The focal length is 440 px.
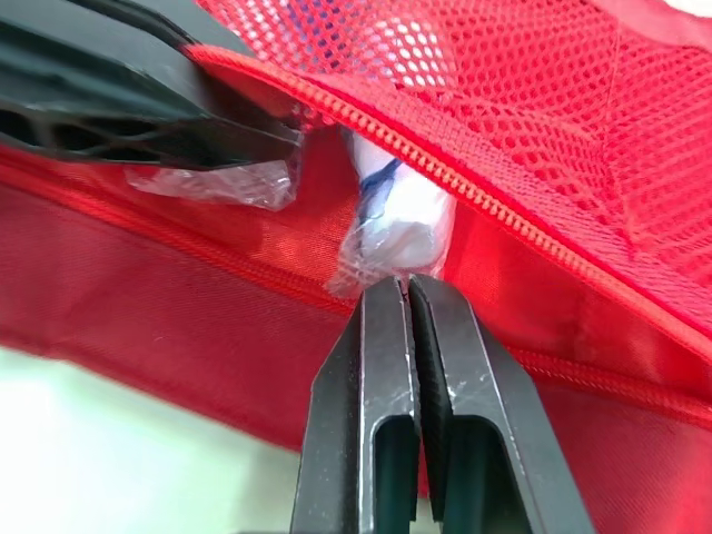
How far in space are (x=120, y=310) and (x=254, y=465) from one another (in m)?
0.052

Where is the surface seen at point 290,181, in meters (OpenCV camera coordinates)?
(-0.017, -0.021, 0.112)

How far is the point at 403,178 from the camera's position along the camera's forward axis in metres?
0.095

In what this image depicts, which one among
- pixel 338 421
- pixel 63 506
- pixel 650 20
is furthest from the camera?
pixel 650 20

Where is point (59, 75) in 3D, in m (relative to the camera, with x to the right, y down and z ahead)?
(-0.047, -0.030, 0.069)

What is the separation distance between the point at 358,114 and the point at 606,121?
0.314 feet

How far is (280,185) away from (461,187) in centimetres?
5.1

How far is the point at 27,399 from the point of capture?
0.333 ft

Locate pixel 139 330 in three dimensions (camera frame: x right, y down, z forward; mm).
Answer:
(-55, 17, 109)

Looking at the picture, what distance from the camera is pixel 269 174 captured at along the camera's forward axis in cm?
11.0

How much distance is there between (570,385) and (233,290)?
86 mm

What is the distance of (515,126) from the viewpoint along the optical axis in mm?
112

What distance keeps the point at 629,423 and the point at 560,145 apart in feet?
0.234

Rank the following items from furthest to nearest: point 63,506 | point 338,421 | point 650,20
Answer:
point 650,20
point 63,506
point 338,421

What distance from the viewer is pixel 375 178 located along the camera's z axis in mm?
98

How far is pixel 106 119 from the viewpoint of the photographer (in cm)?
7.3

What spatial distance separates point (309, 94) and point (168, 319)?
6.9cm

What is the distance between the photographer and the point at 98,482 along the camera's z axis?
96 millimetres

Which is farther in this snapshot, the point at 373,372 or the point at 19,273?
the point at 19,273

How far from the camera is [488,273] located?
0.114 m

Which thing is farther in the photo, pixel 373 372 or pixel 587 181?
pixel 587 181

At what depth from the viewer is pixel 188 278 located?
0.114m

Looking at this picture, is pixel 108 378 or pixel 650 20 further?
pixel 650 20
